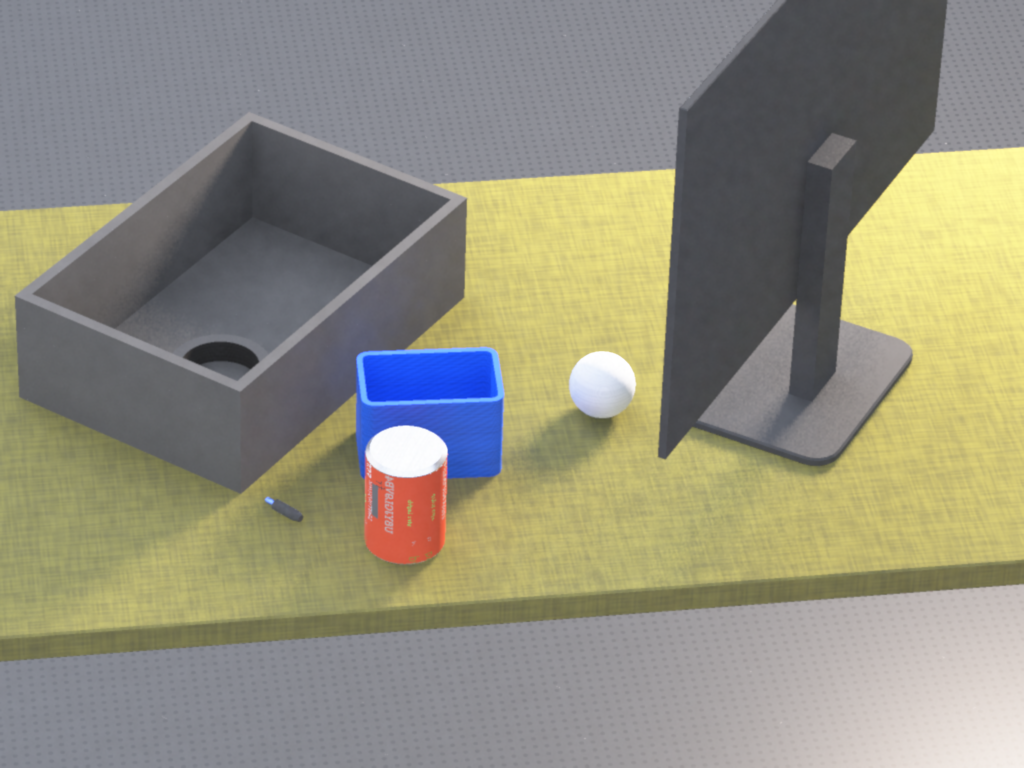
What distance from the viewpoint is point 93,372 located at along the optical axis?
14.140ft

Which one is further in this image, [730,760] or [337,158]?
[730,760]

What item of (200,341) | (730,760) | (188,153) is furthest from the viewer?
(188,153)

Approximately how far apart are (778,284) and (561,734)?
846 millimetres

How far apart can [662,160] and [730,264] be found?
5.604ft

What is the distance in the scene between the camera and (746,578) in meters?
4.204

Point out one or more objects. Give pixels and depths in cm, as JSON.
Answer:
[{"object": "monitor", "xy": [789, 221], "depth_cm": 425.9}, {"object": "ball", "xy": [602, 385], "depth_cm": 434.7}]

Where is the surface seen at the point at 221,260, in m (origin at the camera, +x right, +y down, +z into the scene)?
(-0.289, -0.123, 4.572)

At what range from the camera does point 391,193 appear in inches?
177.36

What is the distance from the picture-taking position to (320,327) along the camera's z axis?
429.9cm

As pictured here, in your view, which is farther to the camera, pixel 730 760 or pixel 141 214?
pixel 730 760

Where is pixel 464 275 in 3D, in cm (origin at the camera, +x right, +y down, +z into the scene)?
(-4.7, -10.7, 452.2)

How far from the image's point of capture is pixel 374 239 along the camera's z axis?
4551 mm

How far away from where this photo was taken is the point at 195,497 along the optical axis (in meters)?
4.275

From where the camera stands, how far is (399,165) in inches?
229.02

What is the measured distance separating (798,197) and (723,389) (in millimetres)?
243

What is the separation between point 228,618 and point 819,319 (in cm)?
64.5

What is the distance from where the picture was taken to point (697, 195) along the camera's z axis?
13.148ft
